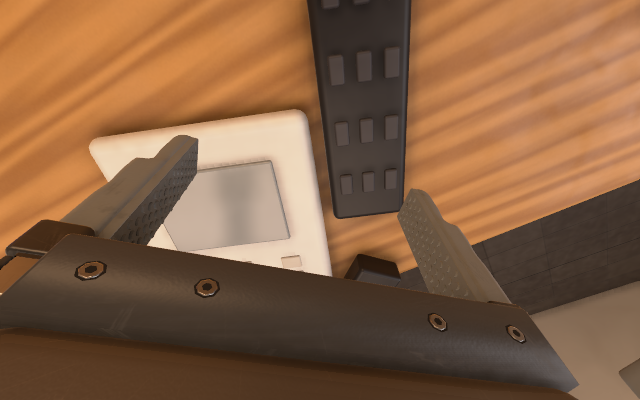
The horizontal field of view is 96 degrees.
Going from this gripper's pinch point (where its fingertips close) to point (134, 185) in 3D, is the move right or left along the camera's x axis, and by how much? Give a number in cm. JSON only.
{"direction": "left", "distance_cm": 5.4}

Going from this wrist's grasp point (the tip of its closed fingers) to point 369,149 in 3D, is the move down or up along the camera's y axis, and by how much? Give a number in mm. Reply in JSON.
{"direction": "up", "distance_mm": 27}

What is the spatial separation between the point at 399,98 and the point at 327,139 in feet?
0.180

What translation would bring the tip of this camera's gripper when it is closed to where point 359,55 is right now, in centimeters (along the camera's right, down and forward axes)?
(3.0, -7.6, 2.0)

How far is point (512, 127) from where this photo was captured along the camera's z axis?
22.3 cm

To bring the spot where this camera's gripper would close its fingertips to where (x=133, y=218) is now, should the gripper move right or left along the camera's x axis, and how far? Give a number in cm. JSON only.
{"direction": "left", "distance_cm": 4.9}

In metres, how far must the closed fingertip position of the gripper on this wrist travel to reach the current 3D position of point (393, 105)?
0.087

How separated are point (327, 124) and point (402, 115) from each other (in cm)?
5.1

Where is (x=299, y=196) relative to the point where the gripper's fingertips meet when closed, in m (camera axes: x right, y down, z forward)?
(-0.009, 0.007, 0.078)

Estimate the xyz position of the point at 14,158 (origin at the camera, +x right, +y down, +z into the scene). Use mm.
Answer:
(-236, -32, 223)

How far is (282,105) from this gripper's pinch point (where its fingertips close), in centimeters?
8.3

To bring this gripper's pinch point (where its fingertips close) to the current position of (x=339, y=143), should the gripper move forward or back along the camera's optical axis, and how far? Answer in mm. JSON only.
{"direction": "forward", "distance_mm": 50}

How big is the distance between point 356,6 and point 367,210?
5.58 inches

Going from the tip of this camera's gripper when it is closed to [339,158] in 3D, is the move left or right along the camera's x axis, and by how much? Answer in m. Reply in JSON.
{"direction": "right", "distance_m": 0.021}

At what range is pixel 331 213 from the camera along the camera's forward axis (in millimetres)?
262

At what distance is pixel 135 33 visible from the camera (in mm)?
181

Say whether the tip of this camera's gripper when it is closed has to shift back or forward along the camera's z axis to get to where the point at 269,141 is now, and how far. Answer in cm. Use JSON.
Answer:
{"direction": "forward", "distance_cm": 5.2}

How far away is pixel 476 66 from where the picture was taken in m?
0.198

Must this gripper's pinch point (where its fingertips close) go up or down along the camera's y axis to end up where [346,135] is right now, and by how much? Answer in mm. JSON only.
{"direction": "up", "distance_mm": 34}

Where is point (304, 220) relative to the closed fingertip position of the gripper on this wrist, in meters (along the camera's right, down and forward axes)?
(-0.006, 0.027, 0.091)
